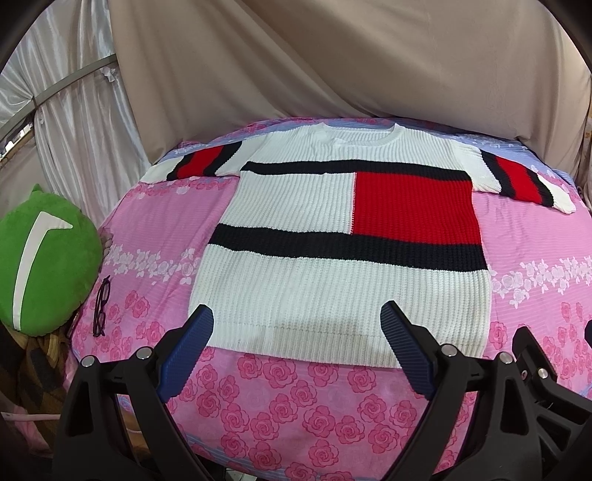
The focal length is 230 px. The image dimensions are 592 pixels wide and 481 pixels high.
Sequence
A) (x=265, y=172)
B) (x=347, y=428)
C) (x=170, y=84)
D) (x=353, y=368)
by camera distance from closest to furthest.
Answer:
1. (x=347, y=428)
2. (x=353, y=368)
3. (x=265, y=172)
4. (x=170, y=84)

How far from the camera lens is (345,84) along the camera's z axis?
50.4 centimetres

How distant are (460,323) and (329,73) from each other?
62.4 centimetres

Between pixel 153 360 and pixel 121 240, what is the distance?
51.8 centimetres

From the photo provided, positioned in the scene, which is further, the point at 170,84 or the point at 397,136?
the point at 170,84

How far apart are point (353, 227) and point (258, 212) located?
6.26 inches

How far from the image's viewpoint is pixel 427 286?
9.72 inches

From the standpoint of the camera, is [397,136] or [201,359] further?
[397,136]

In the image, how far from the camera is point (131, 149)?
579mm

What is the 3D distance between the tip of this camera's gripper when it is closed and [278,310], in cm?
14.3

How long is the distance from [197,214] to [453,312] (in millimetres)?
460

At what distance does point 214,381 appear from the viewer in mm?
220

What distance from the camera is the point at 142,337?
0.856ft

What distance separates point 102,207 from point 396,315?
2.558ft

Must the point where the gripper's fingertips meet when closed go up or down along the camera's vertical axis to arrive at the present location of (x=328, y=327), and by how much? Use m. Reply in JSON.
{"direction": "down", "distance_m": 0.062}

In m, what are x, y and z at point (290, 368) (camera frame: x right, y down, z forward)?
(-0.006, 0.141, 0.225)

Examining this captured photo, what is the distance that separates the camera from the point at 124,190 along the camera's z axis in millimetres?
585

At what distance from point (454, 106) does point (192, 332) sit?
688 millimetres

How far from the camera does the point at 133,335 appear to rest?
0.868 ft

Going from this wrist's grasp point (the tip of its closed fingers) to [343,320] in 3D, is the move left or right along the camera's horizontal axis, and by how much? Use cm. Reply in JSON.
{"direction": "right", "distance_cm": 5.4}

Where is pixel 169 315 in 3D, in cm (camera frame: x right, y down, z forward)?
(-18.4, 10.8, 28.3)

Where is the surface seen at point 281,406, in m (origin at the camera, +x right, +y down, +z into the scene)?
(-0.015, 0.176, 0.196)

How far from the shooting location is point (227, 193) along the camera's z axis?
43.3cm

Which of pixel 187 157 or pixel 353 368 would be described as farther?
pixel 187 157

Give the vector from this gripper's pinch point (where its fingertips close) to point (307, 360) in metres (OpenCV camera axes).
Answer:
(0.013, 0.095, 0.092)

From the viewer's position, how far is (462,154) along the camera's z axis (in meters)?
0.395

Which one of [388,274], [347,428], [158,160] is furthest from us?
[158,160]
